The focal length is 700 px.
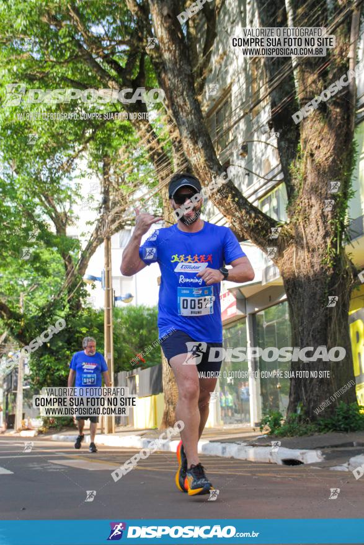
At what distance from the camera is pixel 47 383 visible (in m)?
26.4

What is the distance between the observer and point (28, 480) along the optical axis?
633 cm

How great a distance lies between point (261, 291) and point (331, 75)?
10026mm

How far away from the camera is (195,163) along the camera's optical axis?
11.2m

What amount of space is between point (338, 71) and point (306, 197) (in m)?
1.87

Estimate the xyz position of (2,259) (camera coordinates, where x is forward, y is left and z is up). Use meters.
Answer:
(24.48, 6.25, 0.44)

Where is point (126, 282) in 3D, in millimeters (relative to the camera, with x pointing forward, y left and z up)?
(75312, 5917, -1097)

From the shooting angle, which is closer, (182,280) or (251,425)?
(182,280)

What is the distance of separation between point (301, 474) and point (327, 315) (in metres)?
3.82

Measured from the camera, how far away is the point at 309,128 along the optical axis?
10.5 meters

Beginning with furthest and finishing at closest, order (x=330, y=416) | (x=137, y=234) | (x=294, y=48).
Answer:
(x=294, y=48) → (x=330, y=416) → (x=137, y=234)

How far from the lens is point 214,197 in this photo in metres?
10.7

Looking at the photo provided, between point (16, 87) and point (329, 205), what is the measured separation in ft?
36.5

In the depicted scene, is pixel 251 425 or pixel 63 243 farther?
pixel 63 243

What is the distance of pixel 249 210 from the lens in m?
10.8

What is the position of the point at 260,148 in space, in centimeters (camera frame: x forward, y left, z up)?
(1917, -213, 338)

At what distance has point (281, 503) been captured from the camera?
4258mm

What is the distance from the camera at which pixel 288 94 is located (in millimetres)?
11398

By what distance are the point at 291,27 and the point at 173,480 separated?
29.6 feet

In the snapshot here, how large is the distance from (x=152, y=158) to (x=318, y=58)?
24.2ft

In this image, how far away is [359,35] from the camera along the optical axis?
10414 mm

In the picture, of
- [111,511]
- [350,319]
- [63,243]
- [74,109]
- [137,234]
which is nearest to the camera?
[111,511]

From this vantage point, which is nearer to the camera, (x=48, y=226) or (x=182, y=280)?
(x=182, y=280)
